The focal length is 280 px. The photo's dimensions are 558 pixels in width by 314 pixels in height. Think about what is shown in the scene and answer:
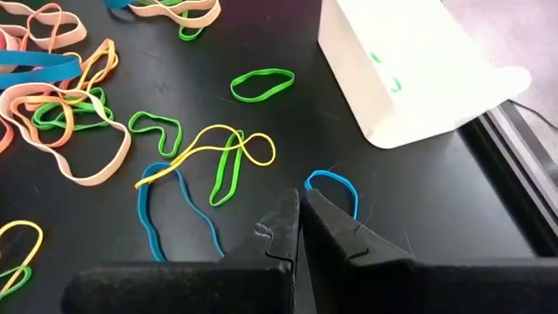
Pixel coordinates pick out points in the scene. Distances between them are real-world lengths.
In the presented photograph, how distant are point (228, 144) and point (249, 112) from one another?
0.045 meters

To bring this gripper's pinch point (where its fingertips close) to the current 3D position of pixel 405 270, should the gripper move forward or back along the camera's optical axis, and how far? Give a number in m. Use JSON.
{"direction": "back", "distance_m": 0.071}

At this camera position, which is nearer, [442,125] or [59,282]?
[59,282]

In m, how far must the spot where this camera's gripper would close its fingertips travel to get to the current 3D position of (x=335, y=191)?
0.179

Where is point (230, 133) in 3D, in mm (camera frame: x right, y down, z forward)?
(-49, -22, 298)

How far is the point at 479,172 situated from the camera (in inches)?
11.85

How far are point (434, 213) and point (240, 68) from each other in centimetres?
26.1

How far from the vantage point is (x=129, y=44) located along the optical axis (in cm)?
33.6

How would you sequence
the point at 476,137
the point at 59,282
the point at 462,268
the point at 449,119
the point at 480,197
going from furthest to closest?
the point at 476,137 > the point at 480,197 > the point at 449,119 > the point at 59,282 > the point at 462,268

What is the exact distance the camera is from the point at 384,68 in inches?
13.37

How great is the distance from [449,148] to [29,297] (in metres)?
0.416

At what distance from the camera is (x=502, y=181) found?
0.293 meters

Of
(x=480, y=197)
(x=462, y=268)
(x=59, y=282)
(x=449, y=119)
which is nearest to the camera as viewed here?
(x=462, y=268)

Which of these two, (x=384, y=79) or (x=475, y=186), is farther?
(x=475, y=186)

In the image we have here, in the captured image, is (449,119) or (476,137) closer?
(449,119)

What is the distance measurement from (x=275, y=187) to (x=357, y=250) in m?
0.218

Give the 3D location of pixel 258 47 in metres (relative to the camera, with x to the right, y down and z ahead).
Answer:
(-0.023, -0.131, 0.348)

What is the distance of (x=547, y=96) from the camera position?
1385 mm

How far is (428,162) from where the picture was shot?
0.989 ft

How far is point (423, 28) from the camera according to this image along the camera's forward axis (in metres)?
0.331

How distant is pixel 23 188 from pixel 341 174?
302 millimetres

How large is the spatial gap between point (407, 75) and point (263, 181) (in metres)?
0.214

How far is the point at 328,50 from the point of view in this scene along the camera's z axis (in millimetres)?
333

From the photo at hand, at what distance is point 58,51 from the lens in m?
0.323

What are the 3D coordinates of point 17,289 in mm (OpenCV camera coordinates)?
(-211, 109, 229)

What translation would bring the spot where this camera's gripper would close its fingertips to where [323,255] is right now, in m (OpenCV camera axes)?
(0.001, 0.008, -0.034)

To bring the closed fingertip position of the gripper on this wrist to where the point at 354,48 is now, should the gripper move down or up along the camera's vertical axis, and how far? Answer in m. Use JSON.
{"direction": "up", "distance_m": 0.120}
